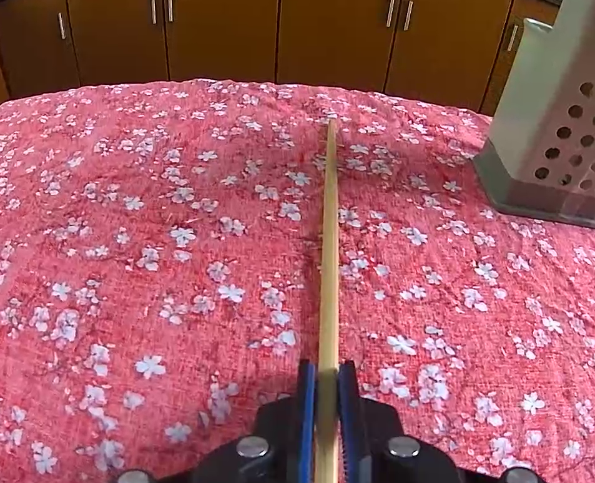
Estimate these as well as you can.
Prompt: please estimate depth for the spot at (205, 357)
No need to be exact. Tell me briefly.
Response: The spot at (205, 357) sits 5 inches from the camera.

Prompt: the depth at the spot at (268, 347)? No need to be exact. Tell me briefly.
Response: Seen from the camera, the spot at (268, 347) lies at a depth of 5 inches.

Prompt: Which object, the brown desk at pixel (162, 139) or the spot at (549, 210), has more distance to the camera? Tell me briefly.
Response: This photo doesn't show any brown desk.

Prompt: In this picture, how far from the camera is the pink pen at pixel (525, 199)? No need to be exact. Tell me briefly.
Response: I can't answer that: there isn't a pink pen in the photo.

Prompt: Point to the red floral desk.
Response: (76, 279)

